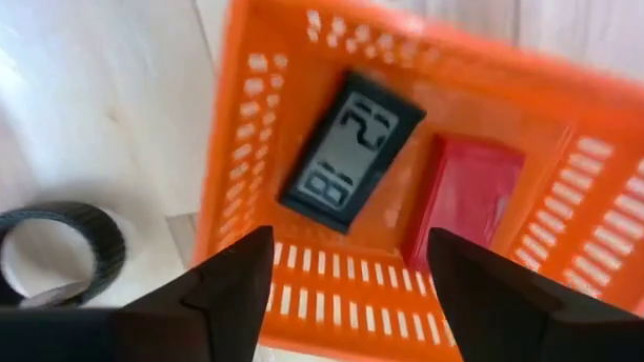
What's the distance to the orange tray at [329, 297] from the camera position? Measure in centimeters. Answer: Around 14.3 centimeters.
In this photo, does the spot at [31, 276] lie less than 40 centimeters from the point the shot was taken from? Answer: Yes.
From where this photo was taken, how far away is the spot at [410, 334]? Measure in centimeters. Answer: Around 13.8 centimeters.
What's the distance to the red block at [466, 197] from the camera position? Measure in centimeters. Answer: Around 14.4 centimeters.
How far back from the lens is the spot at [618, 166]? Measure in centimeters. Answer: Around 12.8 centimeters.
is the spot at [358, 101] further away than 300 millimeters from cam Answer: No.
